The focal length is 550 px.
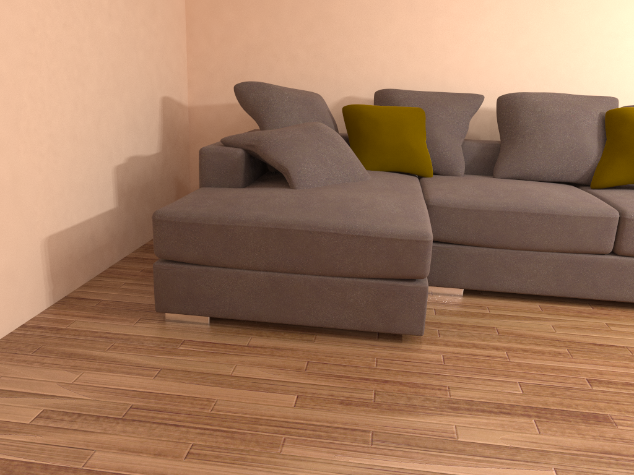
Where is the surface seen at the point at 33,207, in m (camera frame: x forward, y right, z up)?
(2.57, -1.33, 0.14)

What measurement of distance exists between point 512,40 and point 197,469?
143 inches

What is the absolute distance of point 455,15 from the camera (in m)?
3.99

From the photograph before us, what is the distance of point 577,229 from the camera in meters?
2.86

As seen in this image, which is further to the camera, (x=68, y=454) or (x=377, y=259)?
(x=377, y=259)

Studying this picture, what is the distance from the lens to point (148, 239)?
3.86m

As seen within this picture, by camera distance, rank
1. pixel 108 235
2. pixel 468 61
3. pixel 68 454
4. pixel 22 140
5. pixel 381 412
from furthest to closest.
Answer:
1. pixel 468 61
2. pixel 108 235
3. pixel 22 140
4. pixel 381 412
5. pixel 68 454

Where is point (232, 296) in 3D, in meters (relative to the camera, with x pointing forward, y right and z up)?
(2.53, -0.39, -0.27)

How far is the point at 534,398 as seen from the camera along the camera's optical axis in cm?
210

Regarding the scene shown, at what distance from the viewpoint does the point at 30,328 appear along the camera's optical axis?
2.52 metres

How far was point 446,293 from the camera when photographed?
3.09m

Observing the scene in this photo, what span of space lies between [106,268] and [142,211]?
580mm

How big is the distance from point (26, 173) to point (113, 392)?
114cm

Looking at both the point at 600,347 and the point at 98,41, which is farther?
the point at 98,41

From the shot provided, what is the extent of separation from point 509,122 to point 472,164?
368 millimetres

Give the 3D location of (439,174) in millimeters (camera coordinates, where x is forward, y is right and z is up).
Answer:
(3694, 827, 423)

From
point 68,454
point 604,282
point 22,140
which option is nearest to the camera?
point 68,454

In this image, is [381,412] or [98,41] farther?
[98,41]

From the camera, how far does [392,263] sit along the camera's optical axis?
2.38 metres

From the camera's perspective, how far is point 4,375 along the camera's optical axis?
213 centimetres

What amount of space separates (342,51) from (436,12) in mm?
732

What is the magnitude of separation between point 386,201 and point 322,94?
184 cm

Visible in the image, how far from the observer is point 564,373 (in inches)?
90.4
